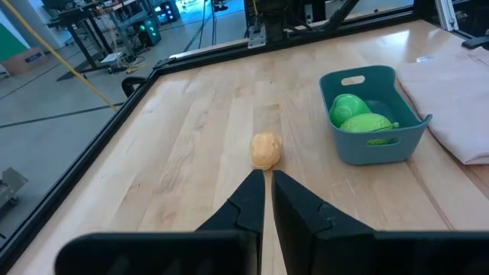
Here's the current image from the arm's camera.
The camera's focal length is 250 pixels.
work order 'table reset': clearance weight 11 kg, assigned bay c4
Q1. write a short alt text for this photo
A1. a gripper reaches over a wooden table with a tan round item, a green basket and a pale cloth on it.

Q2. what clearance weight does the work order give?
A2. 11 kg

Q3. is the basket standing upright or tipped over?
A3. it's standing upright on the table.

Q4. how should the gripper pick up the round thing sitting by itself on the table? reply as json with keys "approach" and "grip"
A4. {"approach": "come down from above, centred on it", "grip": "close gently on both sides so it doesn't roll or get squashed"}

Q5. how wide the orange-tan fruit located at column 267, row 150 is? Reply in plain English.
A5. The orange-tan fruit located at column 267, row 150 is roughly 4.2 cm across.

